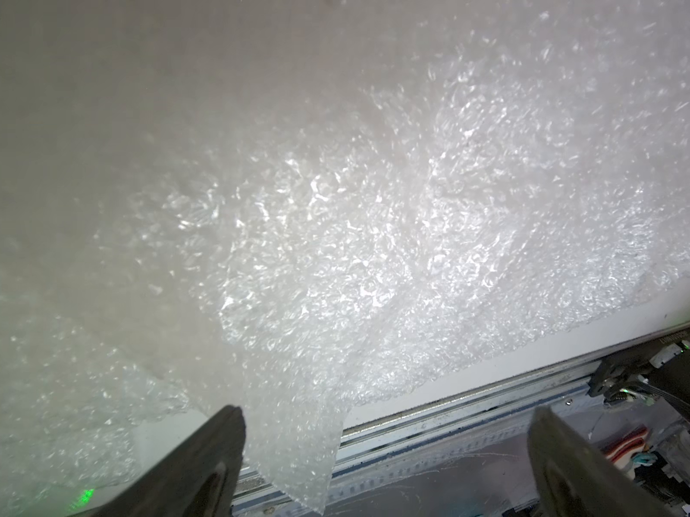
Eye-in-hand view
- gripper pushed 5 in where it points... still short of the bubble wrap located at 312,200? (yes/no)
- no
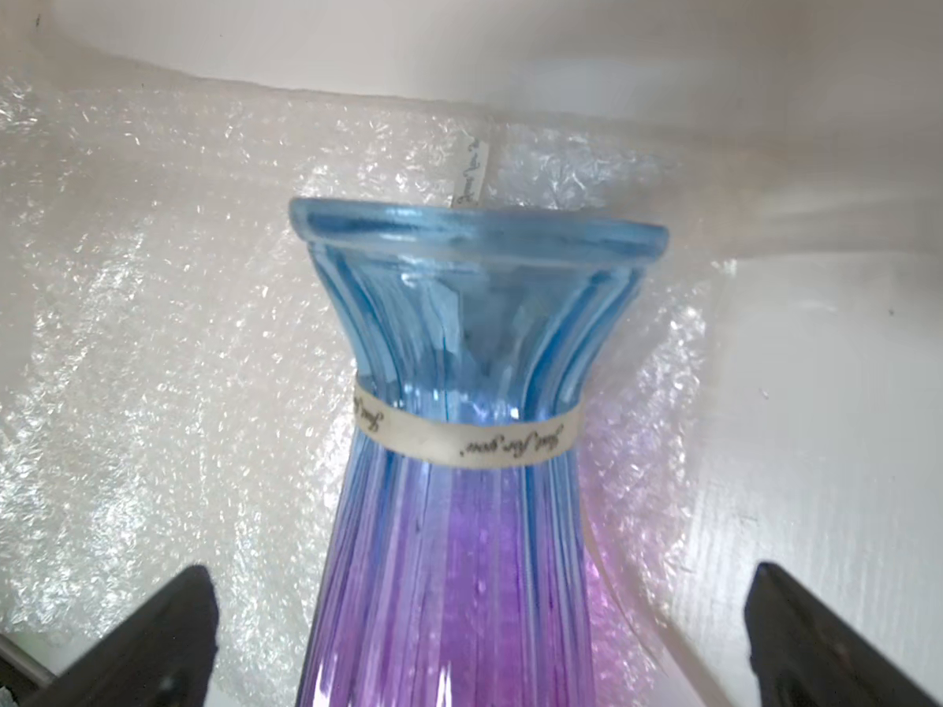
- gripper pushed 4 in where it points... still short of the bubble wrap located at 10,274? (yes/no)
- yes
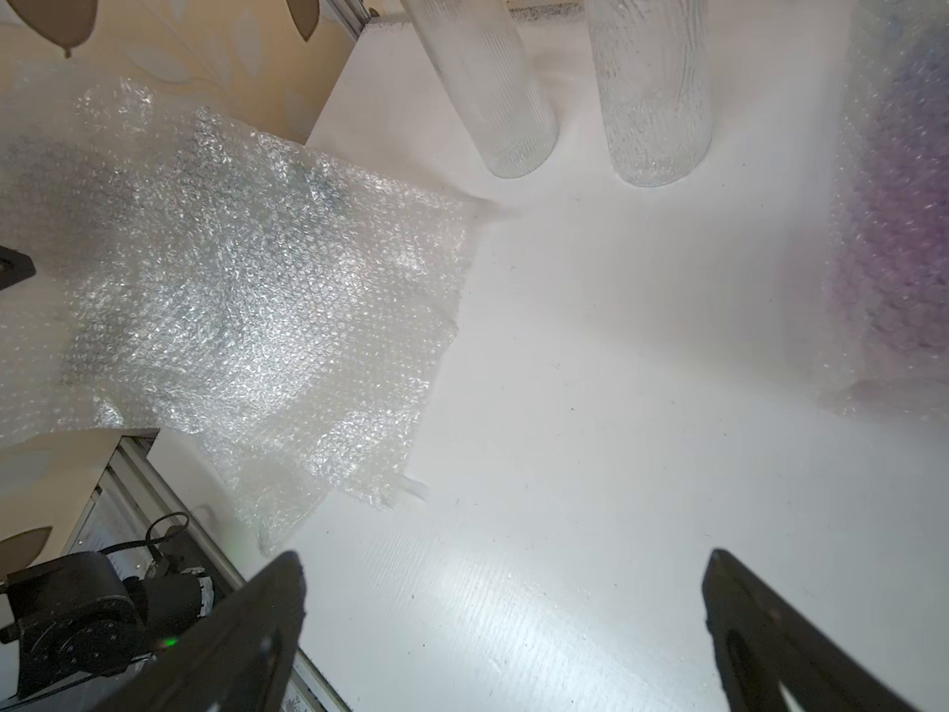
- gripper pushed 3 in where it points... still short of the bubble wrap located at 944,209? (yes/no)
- yes
